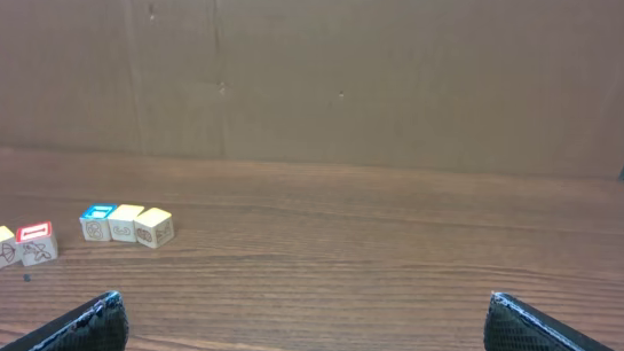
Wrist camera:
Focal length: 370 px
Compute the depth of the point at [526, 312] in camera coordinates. 0.080 meters.
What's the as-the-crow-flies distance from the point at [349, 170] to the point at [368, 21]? 0.231 meters.
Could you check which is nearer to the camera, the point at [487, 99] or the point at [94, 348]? The point at [94, 348].
